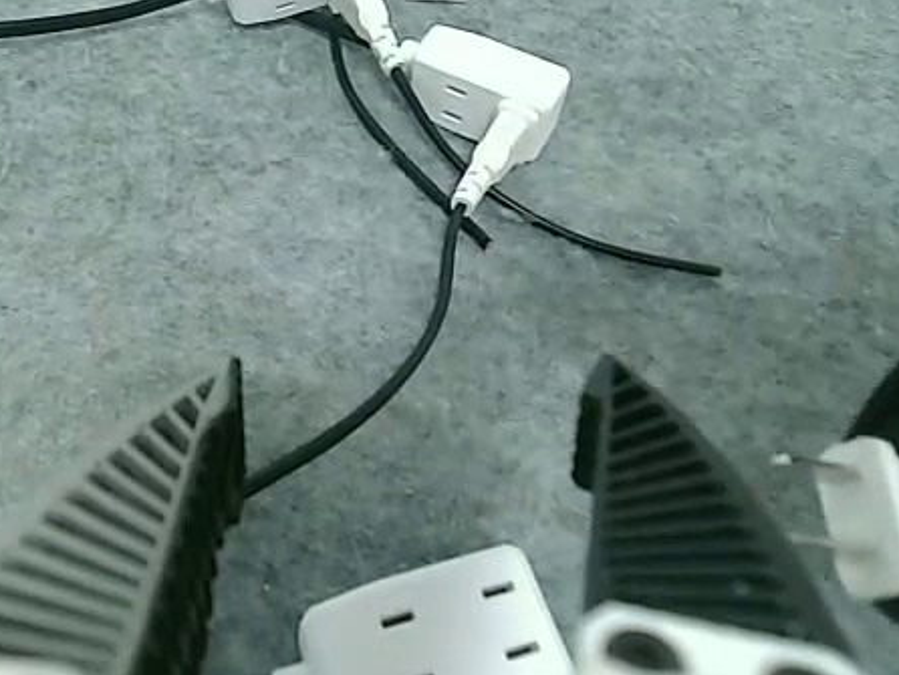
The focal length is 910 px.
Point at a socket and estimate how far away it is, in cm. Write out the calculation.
Position in the image: (426, 645)
Endpoints: (299, 626), (555, 626)
Size in pixels = 555 - 299 = 256 px
Physical size ~ 5.1 cm
Distance from the camera = focal length * physical size / size in pixels = 910 * 5.1 / 256 = 18.1 cm
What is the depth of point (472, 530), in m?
0.216
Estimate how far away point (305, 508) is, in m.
0.211
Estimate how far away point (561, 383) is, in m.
0.249
